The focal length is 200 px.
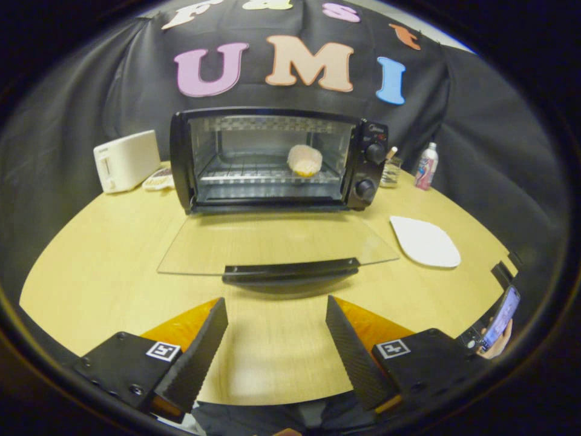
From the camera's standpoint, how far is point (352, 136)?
283 millimetres

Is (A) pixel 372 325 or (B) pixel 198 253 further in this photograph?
(B) pixel 198 253

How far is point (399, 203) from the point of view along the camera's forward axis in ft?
1.531

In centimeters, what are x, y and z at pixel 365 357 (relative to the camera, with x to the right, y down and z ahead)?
(3.5, 7.1, 6.3)

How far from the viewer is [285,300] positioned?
0.195 meters

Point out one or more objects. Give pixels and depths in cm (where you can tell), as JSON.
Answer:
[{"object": "glass jar", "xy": [391, 171]}, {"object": "small bottle", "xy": [426, 165], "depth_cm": 52.9}, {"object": "round wooden table", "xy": [88, 272]}, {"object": "white plate", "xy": [425, 241], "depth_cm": 29.8}, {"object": "phone", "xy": [500, 320]}, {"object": "white toaster", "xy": [125, 160], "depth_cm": 35.2}]

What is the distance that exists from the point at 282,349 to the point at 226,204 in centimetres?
24.4

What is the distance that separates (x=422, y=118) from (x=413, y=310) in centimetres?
100.0

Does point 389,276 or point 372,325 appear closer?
point 372,325

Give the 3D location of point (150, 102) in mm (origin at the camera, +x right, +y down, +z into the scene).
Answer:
(-549, -550, 510)

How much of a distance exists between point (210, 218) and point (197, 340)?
26.8cm

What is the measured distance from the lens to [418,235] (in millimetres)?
315

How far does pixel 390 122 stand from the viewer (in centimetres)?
71.0

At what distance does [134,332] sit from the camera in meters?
0.121

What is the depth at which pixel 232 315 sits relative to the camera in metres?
0.171

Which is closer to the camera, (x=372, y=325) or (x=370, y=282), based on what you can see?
(x=372, y=325)

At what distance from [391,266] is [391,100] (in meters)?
0.837

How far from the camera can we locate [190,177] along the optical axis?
10.64 inches
